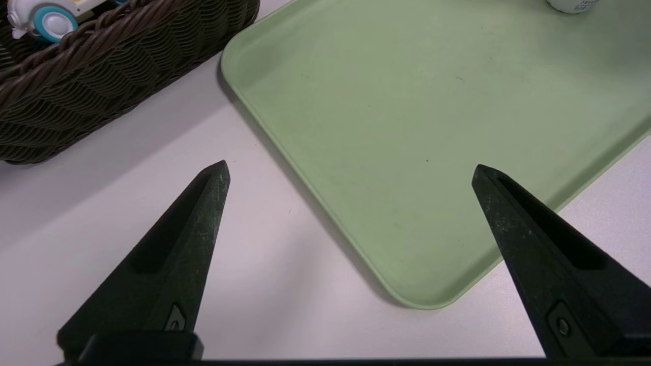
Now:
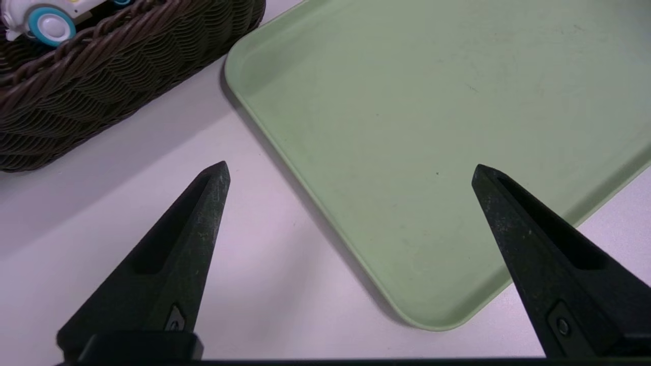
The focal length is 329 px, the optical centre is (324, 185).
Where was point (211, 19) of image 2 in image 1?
[207, 13]
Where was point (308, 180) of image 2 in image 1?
[303, 168]
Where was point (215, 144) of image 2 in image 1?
[213, 137]
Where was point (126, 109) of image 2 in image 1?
[127, 103]
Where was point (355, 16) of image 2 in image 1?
[347, 12]
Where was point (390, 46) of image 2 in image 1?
[382, 39]
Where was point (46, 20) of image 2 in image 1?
[50, 18]
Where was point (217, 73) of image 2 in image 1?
[214, 67]
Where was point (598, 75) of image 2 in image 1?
[584, 64]
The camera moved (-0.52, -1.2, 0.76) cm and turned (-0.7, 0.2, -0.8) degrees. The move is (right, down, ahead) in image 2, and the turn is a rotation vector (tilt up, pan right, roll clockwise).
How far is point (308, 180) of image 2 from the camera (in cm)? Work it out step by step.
In image 1: (303, 168)
Lens distortion: small
With the camera's turn undone = (303, 168) rotated by (0.7, -0.2, 0.8) degrees = (302, 164)
Parallax in y = 164 - 180 = -16 px
Pixels from centre = 164 - 185 = -21 px
Depth = (focal length · move down - pixels from centre · move ahead) / parallax = (329 · (-1.2) - (-21) · 0.76) / (-16) = (-394.8 - (-15.96)) / (-16) = -378.84 / (-16) = 23.7 cm
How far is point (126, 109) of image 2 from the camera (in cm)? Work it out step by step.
In image 1: (127, 103)
Lens distortion: small
With the camera's turn undone = (127, 103) rotated by (0.7, -0.2, 0.8) degrees = (126, 96)
Parallax in y = 96 - 109 = -13 px
Pixels from centre = 96 - 185 = -89 px
Depth = (focal length · move down - pixels from centre · move ahead) / parallax = (329 · (-1.2) - (-89) · 0.76) / (-13) = (-394.8 - (-67.64)) / (-13) = -327.16 / (-13) = 25.2 cm
